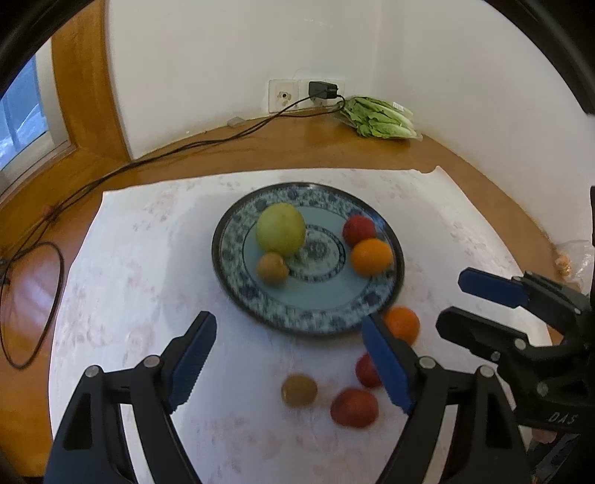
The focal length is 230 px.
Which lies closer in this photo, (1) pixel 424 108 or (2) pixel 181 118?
(2) pixel 181 118

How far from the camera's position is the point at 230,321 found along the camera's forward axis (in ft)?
0.550

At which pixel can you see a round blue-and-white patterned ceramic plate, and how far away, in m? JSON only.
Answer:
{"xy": [383, 294], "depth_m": 0.178}

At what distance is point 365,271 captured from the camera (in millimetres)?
186

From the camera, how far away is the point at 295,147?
0.371 meters

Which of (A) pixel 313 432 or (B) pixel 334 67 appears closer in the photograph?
(A) pixel 313 432

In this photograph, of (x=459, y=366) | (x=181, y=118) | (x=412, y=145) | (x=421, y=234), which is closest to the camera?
(x=459, y=366)

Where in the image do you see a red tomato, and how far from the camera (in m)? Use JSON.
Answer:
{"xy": [359, 230], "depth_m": 0.199}

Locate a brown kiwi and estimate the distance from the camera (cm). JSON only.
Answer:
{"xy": [272, 269], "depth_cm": 17.3}

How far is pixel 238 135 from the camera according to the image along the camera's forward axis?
0.391 meters

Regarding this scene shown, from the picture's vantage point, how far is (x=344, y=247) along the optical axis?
218 mm

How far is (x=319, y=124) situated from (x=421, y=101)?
14.93 inches

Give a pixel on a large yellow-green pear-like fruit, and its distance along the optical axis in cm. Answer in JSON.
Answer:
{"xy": [281, 228], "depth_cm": 17.7}

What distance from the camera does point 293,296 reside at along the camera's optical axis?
181 millimetres

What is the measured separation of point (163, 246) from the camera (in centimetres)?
20.9

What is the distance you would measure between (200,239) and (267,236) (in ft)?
0.266

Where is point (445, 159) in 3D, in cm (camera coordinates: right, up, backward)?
(40.7, 24.5, -44.4)

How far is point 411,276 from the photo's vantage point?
0.206 metres

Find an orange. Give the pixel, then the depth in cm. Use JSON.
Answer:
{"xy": [372, 257], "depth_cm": 18.0}

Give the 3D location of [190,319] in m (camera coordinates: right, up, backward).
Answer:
(-0.077, -0.052, -0.165)

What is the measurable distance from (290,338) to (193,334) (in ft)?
0.302

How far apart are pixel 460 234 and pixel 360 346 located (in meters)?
0.225

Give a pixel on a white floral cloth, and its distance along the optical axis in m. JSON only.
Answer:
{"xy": [130, 261], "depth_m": 0.193}
